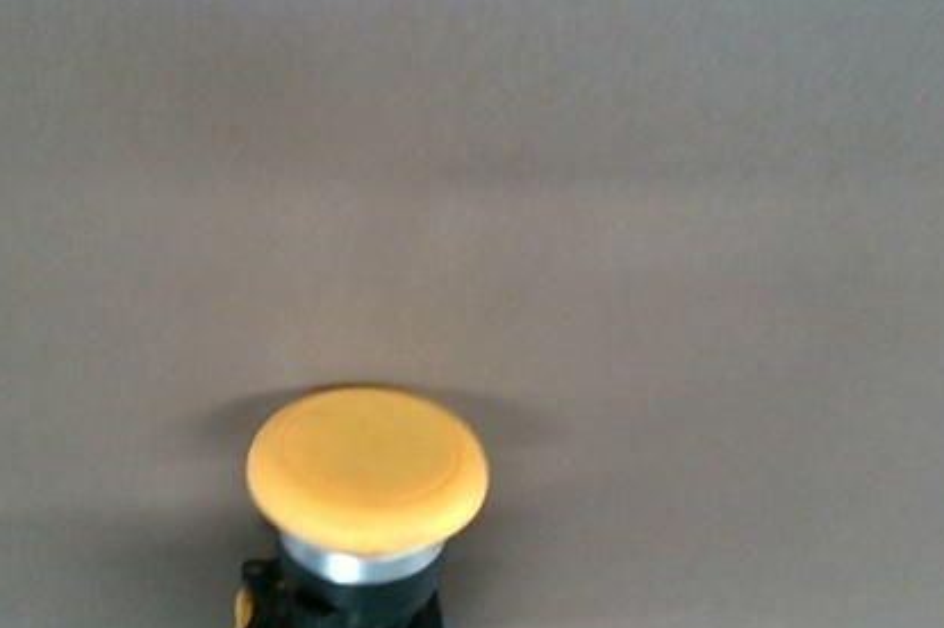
**the yellow button, width
Answer in mm.**
About 39 mm

